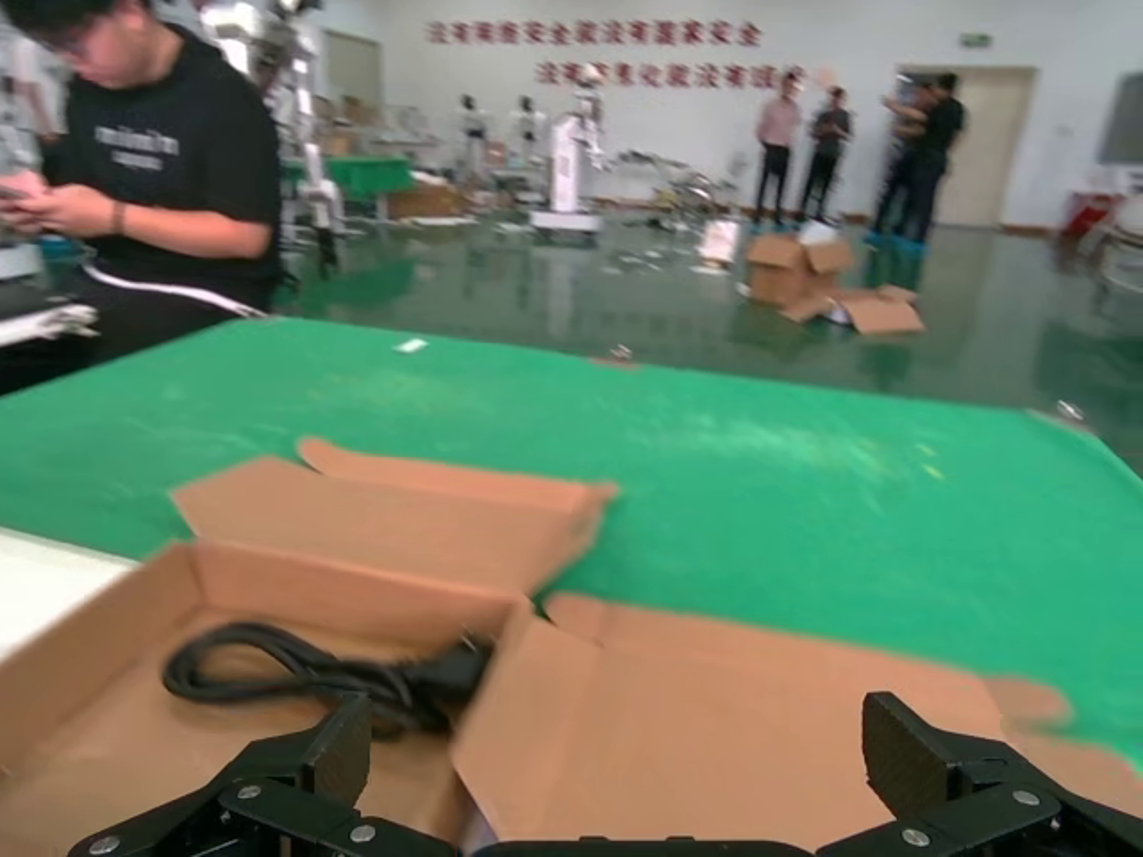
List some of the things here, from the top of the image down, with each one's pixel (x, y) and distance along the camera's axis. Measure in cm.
white humanoid robot: [270, 45]; 239.7 cm
brown cardboard box: [352, 109]; 644.6 cm
white humanoid robot: [472, 120]; 667.5 cm
white humanoid robot: [527, 124]; 655.8 cm
white humanoid robot: [575, 136]; 596.9 cm
brown cardboard box: [334, 143]; 635.0 cm
green table: [361, 177]; 615.3 cm
brown cardboard box: [425, 200]; 657.4 cm
brown cardboard box: [784, 272]; 387.8 cm
brown cardboard box: [884, 309]; 359.3 cm
green table: [986, 540]; 57.5 cm
brown cardboard box: [400, 557]; 47.6 cm
black power cable: [413, 695]; 37.3 cm
brown cardboard box: [597, 718]; 35.8 cm

